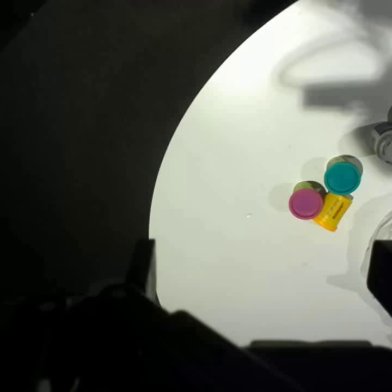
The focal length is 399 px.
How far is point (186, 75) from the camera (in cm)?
143.2
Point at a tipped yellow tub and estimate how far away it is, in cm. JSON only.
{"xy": [333, 213], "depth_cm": 62.2}
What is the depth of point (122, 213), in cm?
173.0
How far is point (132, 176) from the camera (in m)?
1.647
